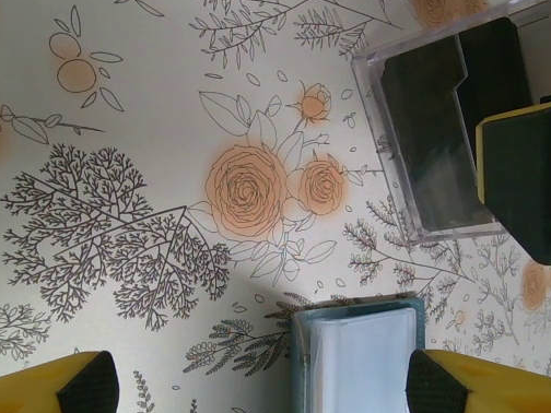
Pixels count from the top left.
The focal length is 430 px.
> Tell me the distance between point [336, 63] and point [114, 412]. Use cm.
17.8
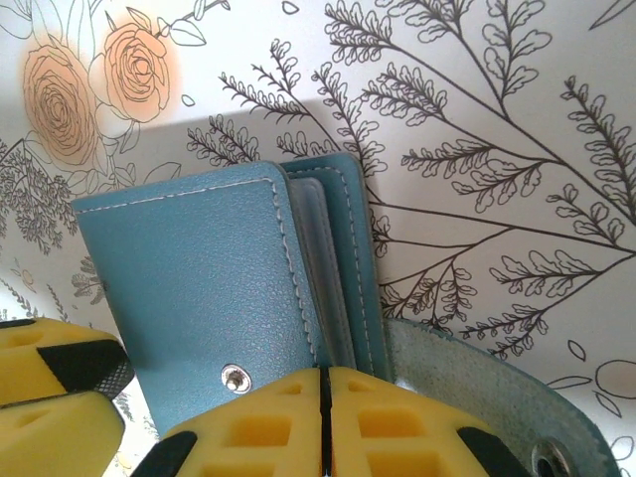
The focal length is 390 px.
> Tell me the distance between point [577, 88] and point [72, 263]. Use cm.
17.4
